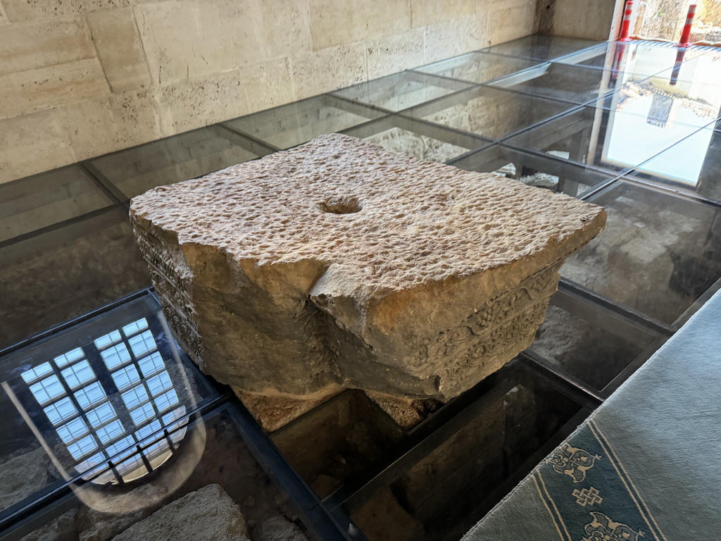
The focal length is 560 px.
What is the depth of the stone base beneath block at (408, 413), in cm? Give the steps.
Endpoints: (365, 395), (443, 404)
Physical span ≈ 26.3 cm
Span in the image = √((443 − 365)² + (404 − 395)²) = 79 px
Depth = focal length × physical span / span in the image = 560 × 26.3 / 79 = 186.4 cm
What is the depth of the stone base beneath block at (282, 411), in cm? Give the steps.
Endpoints: (234, 392), (346, 389)
Physical span ≈ 38.6 cm
Span in the image = √((346 − 234)² + (392 − 389)²) = 112 px
Depth = focal length × physical span / span in the image = 560 × 38.6 / 112 = 193.0 cm
